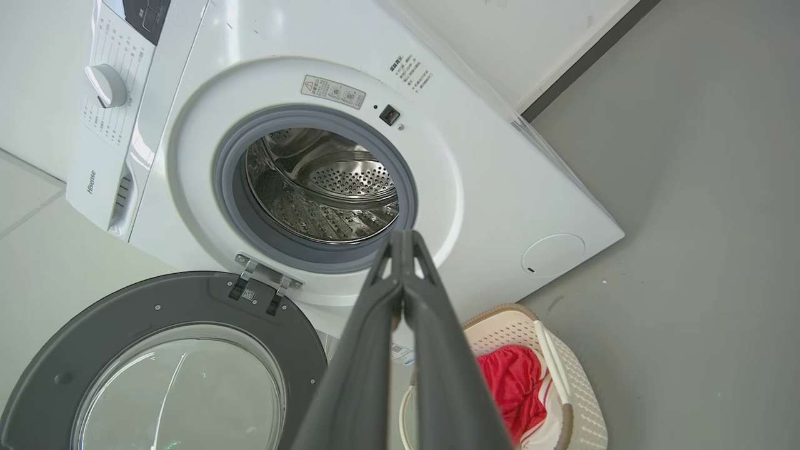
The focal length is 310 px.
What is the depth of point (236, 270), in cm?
63.0
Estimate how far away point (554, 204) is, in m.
0.499
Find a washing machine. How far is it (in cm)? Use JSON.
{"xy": [276, 95], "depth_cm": 42.1}
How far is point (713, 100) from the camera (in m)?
0.554
